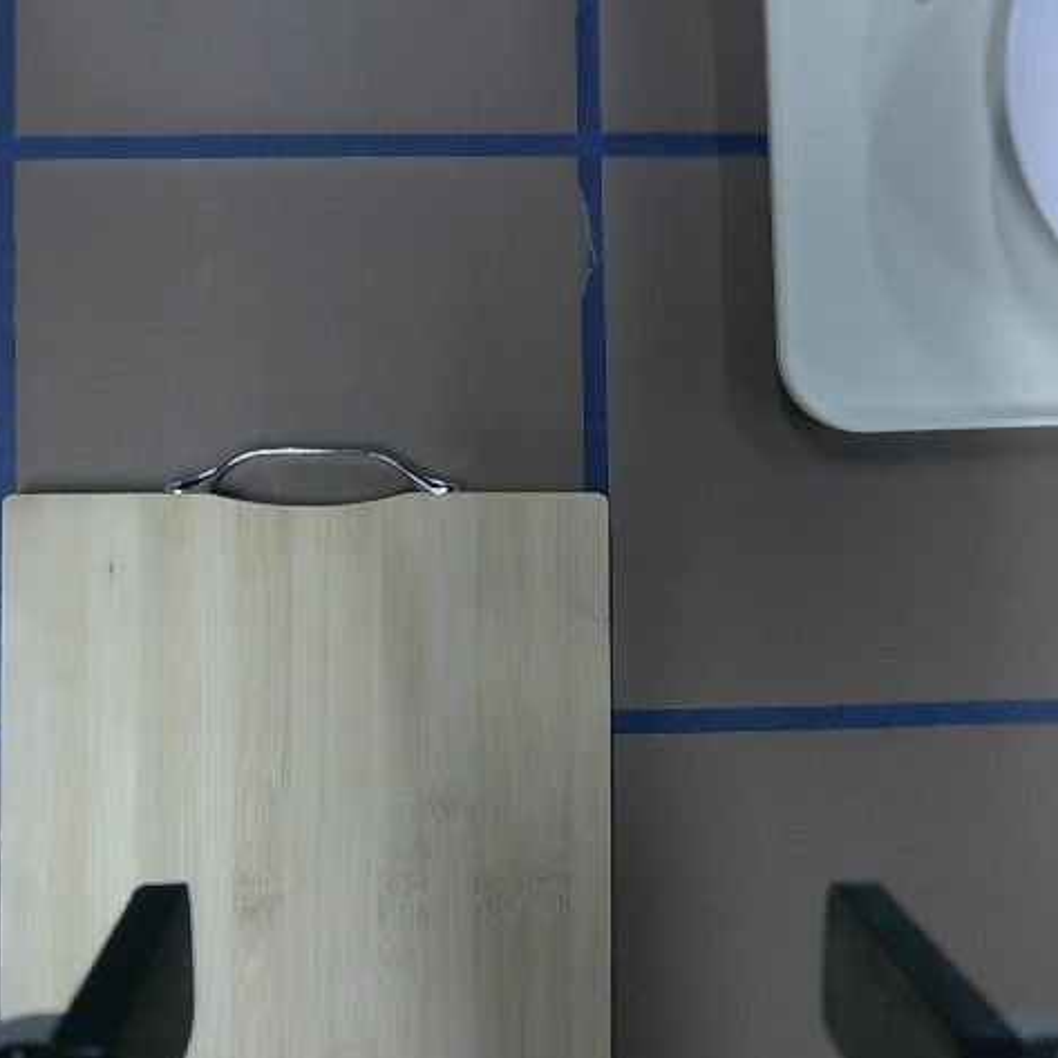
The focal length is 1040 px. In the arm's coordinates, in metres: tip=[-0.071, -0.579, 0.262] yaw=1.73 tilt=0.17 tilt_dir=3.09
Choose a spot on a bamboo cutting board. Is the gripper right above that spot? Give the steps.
Bamboo cutting board: at (327, 716)
Spot straight below the gripper: (435, 716)
Offset right in the picture ≈ -0.043 m
Offset up in the picture ≈ 0.001 m
Picture right, in the arm's axes = (cos(yaw), sin(yaw)) = (cos(1.73), sin(1.73)) = (-0.159, 0.987)
Picture up, in the arm's axes = (-sin(yaw), cos(yaw)) = (-0.987, -0.159)
Move = offset right · picture right + offset up · picture up = -0.043 · (-0.159, 0.987) + 0.001 · (-0.987, -0.159) = (0.006, -0.043) m
Target = tip + move = (-0.071, -0.579) + (0.006, -0.043) = (-0.065, -0.622) m
Distance to move = √(0.006² + (-0.043)²) = 0.043 m
Lined up (within 0.02 m)? 0.043 ≥ 0.02, so no
